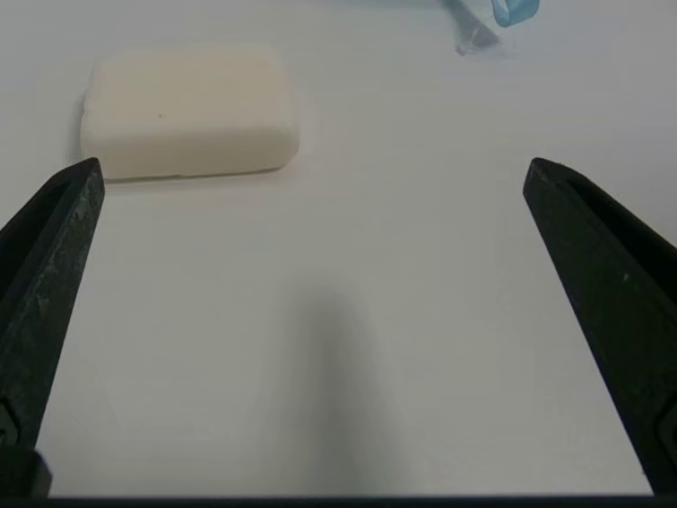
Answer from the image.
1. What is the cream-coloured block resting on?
The cream-coloured block is resting on a plain white surface.
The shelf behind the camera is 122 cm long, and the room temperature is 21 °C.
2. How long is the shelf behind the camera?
122 cm
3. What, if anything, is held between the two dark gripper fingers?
Nothing is held between the fingers, which are open and apart.
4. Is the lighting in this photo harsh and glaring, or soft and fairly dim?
The lighting is soft and fairly dim, with only faint shadows.
